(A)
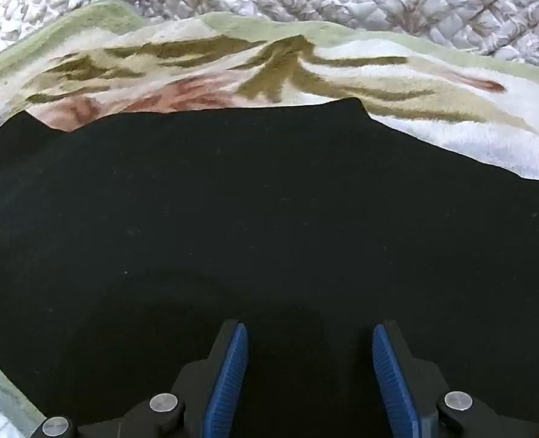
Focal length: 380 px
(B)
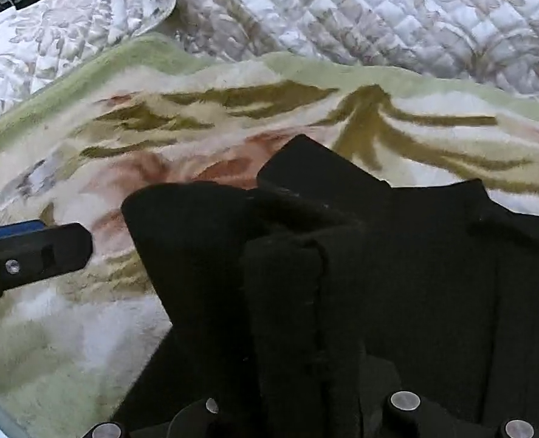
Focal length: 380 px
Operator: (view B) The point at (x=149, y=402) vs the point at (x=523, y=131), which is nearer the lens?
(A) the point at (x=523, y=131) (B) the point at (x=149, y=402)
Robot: (B) the point at (x=149, y=402)
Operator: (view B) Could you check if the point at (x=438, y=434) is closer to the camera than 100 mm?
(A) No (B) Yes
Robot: (B) Yes
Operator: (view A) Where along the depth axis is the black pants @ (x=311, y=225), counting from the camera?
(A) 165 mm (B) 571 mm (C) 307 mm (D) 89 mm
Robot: (A) 165 mm
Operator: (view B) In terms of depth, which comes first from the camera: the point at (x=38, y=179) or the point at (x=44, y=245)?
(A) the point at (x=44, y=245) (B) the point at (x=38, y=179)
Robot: (A) the point at (x=44, y=245)
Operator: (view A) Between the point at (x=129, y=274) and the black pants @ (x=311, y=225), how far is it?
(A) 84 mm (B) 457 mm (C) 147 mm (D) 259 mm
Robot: (A) 84 mm
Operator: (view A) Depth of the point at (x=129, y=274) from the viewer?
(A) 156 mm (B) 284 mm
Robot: (A) 156 mm
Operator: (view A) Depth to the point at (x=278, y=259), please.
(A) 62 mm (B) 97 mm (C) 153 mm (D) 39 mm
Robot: (C) 153 mm
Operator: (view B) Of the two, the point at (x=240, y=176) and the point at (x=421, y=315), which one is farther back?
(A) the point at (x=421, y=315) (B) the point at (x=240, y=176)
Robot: (B) the point at (x=240, y=176)
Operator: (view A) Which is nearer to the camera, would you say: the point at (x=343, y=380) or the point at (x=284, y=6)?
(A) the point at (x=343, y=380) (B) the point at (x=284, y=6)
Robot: (A) the point at (x=343, y=380)
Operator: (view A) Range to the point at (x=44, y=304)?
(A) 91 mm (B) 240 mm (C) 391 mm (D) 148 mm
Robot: (D) 148 mm
